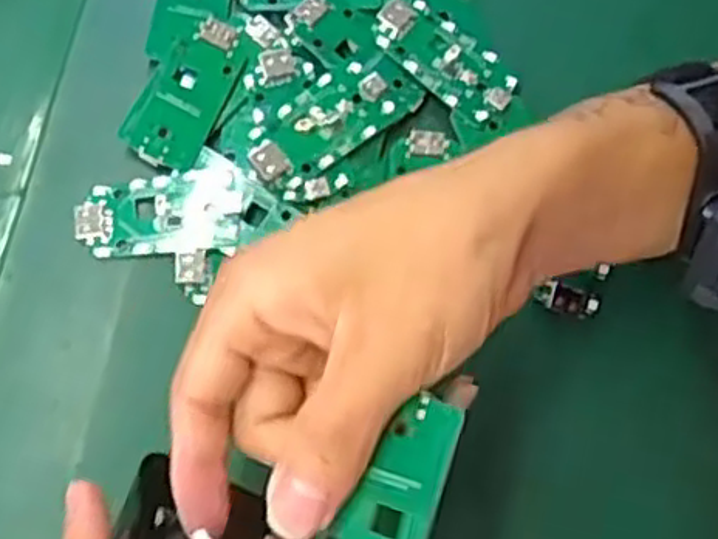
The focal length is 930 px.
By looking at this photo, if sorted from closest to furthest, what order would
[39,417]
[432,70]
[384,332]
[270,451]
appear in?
1. [384,332]
2. [270,451]
3. [39,417]
4. [432,70]

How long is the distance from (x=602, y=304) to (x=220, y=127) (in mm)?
168

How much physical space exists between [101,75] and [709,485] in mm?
290

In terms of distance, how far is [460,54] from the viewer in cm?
38.9

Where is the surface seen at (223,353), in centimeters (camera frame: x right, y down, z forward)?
(-4.0, 2.4, 27.3)

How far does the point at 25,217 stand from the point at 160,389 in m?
0.086

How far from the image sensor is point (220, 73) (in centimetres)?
37.3

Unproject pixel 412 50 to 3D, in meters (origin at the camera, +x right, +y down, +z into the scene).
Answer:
(0.022, -0.092, 0.386)

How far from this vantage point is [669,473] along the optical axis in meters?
0.364

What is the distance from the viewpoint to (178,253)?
359mm

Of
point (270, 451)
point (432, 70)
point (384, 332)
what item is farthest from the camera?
point (432, 70)

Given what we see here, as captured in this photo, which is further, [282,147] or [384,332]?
[282,147]

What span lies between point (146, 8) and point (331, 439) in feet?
0.737

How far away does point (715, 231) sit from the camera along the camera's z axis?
0.970 ft

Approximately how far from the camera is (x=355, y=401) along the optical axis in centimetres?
25.6

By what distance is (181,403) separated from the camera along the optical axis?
276 mm

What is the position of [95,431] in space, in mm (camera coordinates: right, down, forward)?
(-99, 60, 349)

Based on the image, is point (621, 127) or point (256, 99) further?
point (256, 99)

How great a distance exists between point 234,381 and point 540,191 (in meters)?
0.107

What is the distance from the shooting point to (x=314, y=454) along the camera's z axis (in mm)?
256

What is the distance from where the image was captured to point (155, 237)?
1.182 ft

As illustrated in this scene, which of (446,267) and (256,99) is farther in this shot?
(256,99)

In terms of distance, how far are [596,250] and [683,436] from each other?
0.100m
